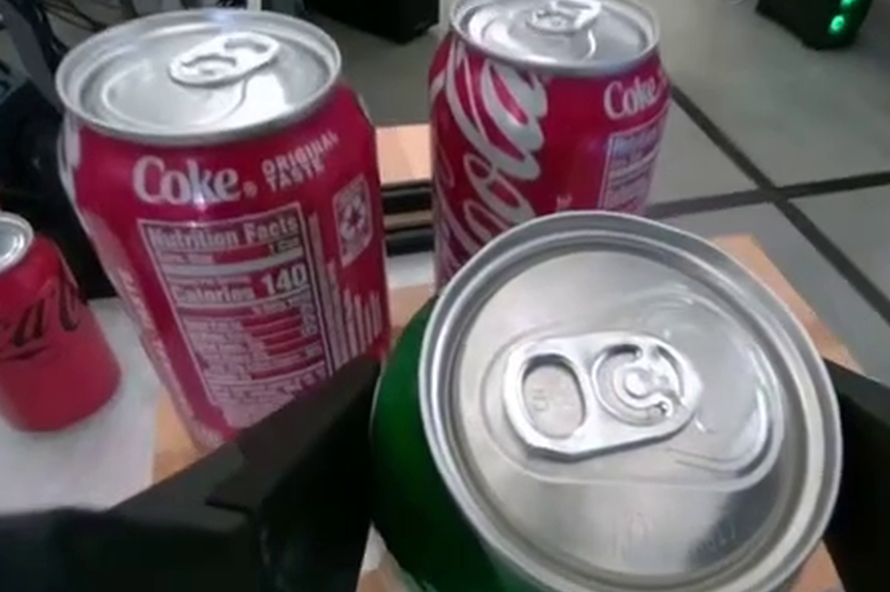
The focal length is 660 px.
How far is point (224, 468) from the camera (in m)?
0.07
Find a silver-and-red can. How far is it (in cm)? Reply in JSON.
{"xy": [218, 150], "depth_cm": 11.9}
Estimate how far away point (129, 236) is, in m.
0.12
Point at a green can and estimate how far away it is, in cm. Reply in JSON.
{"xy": [609, 441], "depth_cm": 8.0}
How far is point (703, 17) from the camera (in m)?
3.05
